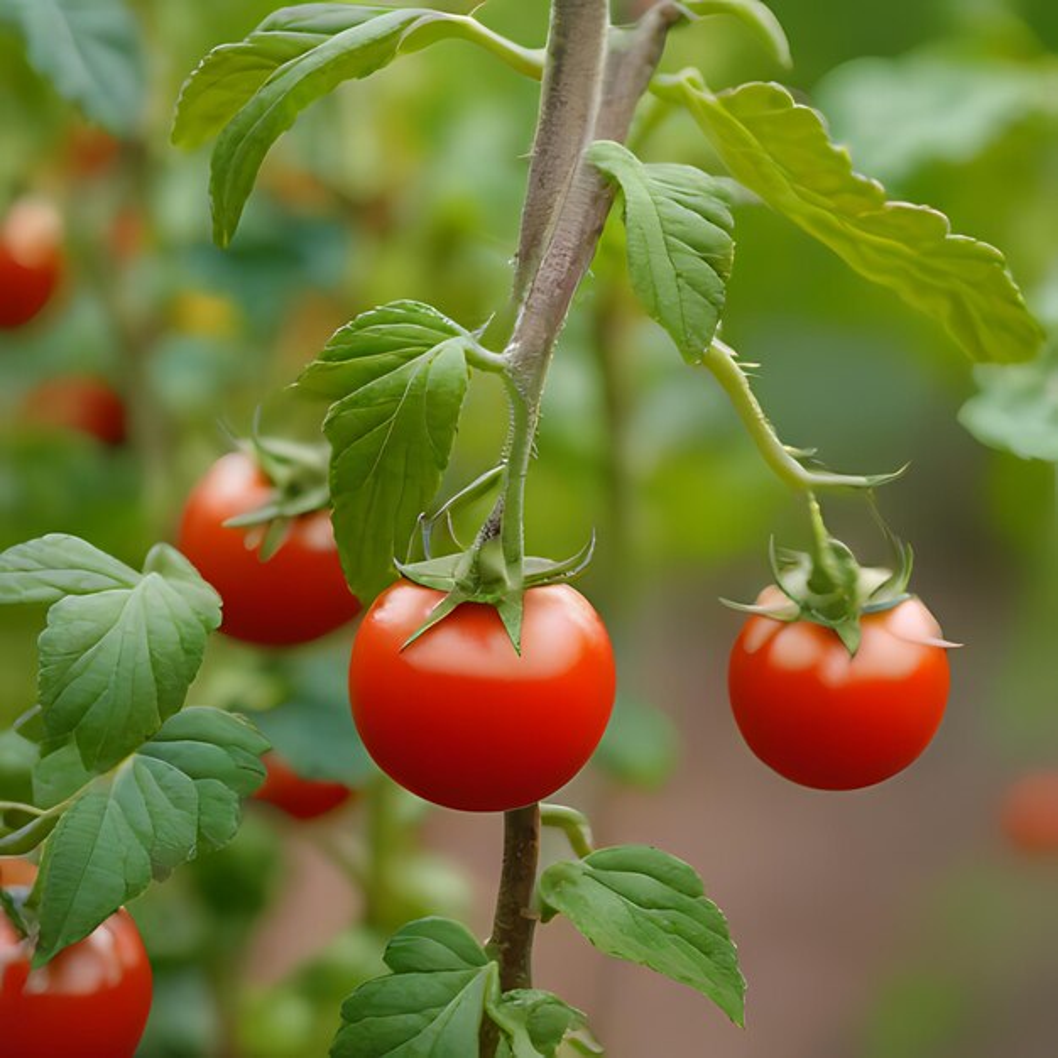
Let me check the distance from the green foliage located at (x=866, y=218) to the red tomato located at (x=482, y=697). Roughly 120mm in a straight line.
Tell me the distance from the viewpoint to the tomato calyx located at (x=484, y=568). The tomato calyx located at (x=484, y=568) sits about 438mm away.
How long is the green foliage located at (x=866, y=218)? Roughly 88mm.
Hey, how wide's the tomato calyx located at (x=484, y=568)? Around 36mm, I'd say.
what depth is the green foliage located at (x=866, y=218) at Approximately 450mm.
